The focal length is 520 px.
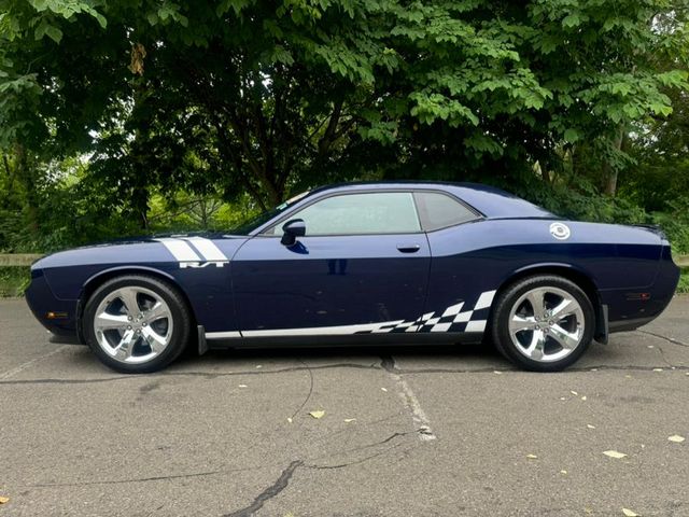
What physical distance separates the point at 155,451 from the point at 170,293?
1.41 m

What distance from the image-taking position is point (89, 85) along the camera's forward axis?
22.6 feet

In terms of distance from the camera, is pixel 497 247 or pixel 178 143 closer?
pixel 497 247

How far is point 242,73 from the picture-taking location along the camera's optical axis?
726 cm

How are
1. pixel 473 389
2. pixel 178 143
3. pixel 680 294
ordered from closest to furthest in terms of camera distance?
1. pixel 473 389
2. pixel 680 294
3. pixel 178 143

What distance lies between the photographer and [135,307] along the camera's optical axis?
12.8 feet

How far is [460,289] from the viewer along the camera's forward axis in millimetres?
3959

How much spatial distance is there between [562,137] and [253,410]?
5455 mm

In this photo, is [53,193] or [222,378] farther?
[53,193]

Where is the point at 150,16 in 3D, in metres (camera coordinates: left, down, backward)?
(1.83, -2.28, -4.88)

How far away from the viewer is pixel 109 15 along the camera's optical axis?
5.18m

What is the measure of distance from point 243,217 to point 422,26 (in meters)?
6.87

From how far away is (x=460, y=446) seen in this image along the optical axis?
9.05 ft

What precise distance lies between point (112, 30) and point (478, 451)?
19.0 ft

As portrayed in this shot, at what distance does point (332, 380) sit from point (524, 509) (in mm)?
1795

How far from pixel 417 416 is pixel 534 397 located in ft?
2.88

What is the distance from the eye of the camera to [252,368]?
4.06 metres

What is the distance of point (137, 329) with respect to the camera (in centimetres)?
390

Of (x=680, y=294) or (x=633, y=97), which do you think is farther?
(x=680, y=294)

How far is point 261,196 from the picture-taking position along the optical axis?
10.2 meters

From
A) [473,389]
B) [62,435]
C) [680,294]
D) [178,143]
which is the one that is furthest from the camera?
[178,143]

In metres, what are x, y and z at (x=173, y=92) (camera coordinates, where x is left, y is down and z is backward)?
(2.71, -2.64, -8.22)

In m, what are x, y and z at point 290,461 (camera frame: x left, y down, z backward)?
(0.28, 1.03, -2.62)
